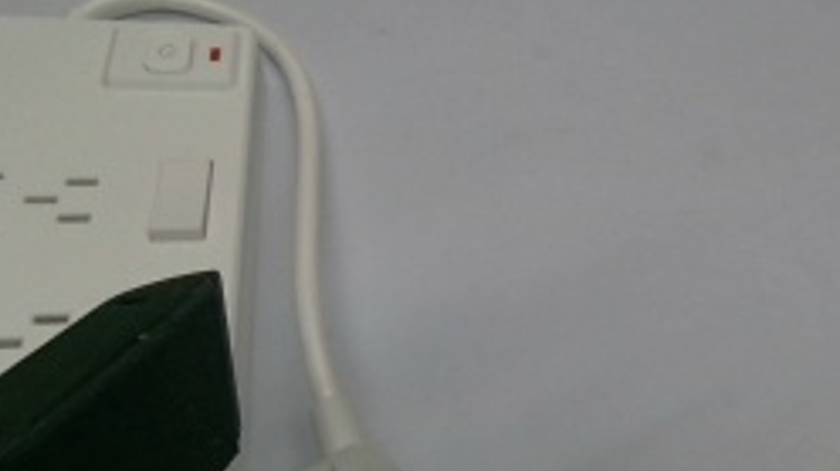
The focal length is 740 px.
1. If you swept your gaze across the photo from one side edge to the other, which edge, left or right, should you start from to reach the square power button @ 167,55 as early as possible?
left
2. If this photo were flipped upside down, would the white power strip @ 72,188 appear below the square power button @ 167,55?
no
